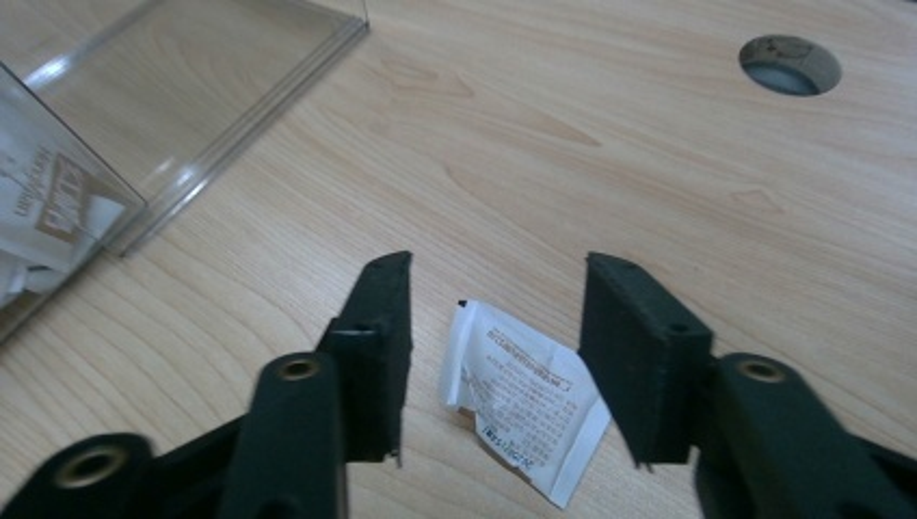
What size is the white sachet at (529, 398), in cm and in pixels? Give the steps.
Actual size: about 6.3 cm
Opposite edges: (452, 331), (592, 453)
Apparent size = sqrt((592 - 452)^2 + (453 - 331)^2) = 186 px
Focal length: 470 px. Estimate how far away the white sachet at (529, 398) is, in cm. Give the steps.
Depth = focal length * actual size / apparent size = 470 * 6.3 / 186 = 15.9 cm
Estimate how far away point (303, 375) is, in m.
0.07
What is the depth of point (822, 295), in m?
0.18
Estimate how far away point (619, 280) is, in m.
0.09
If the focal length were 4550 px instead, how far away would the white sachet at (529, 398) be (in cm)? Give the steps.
Depth = focal length * actual size / apparent size = 4550 * 6.3 / 186 = 154.1 cm
